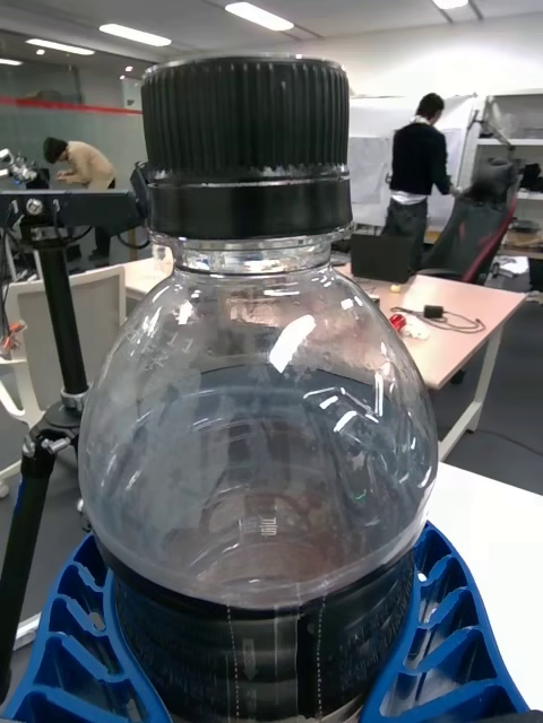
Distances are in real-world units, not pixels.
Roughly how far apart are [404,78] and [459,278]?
4702 mm

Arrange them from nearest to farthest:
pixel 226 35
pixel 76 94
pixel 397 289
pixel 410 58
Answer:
pixel 397 289, pixel 410 58, pixel 226 35, pixel 76 94

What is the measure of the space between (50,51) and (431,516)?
27.083ft

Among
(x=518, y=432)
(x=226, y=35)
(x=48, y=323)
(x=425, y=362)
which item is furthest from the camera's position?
(x=226, y=35)

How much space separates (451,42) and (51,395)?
623.3 centimetres

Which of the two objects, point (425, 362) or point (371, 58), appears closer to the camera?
point (425, 362)

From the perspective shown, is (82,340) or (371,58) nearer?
(82,340)

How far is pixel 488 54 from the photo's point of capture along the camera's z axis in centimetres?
517.5

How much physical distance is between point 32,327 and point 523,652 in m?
1.548

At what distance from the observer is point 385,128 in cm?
526.3

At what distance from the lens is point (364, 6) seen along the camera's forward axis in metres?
5.081

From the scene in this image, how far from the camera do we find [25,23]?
5.578 metres

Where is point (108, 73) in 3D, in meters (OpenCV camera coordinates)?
(-2.545, -4.588, 6.942)

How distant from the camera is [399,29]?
5.591 metres

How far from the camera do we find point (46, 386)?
64.46 inches

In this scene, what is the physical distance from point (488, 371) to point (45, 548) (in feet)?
6.731

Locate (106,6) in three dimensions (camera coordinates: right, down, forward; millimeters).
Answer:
(-1930, -4262, 5232)

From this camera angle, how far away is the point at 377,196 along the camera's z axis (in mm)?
5583

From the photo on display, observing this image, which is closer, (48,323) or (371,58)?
(48,323)

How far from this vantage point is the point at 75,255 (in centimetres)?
530.9

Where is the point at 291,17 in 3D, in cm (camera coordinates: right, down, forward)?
(27.3, -430.3, 544.9)

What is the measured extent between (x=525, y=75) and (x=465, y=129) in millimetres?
1036

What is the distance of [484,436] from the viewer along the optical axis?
2.250 metres
